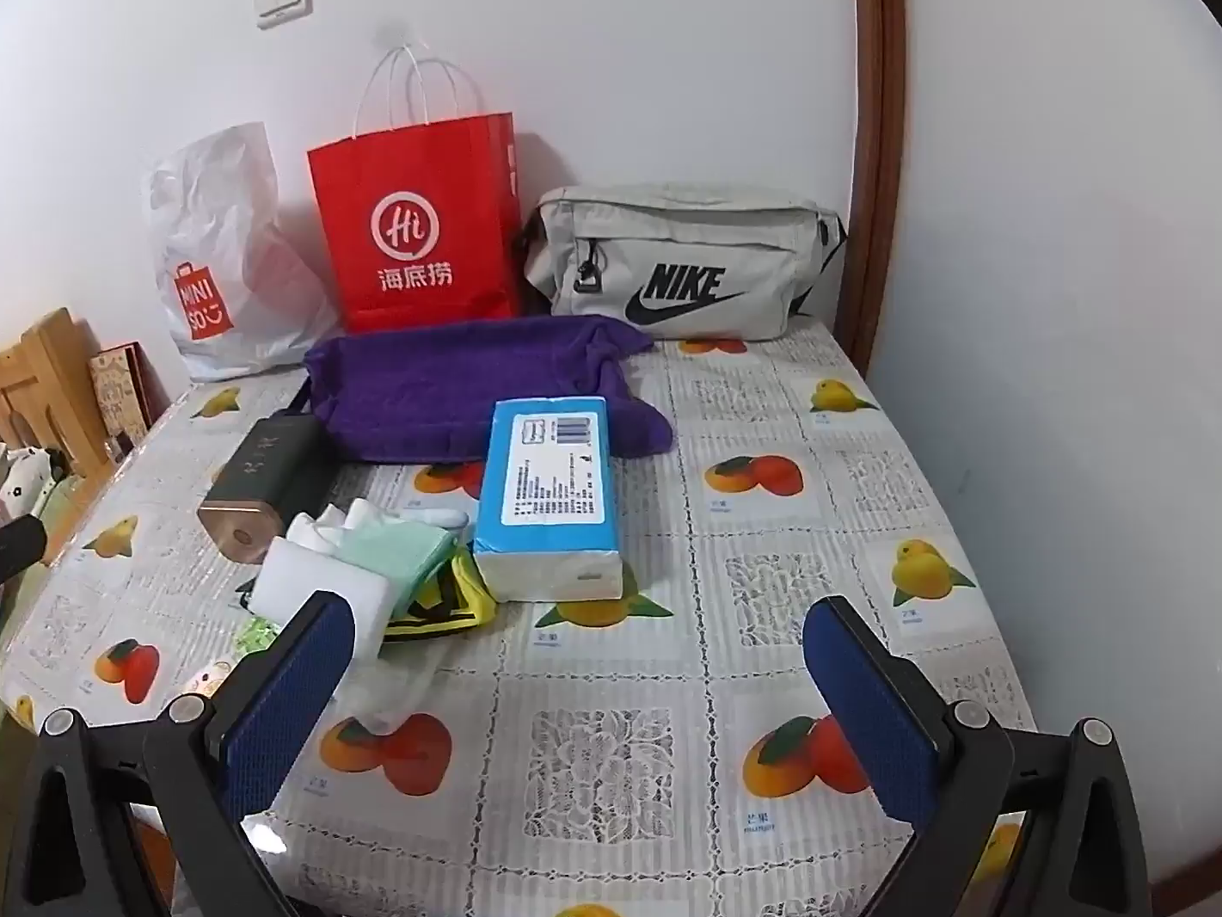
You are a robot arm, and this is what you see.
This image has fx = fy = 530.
the blue tissue pack how wide
Use centimeters. 8.7 cm
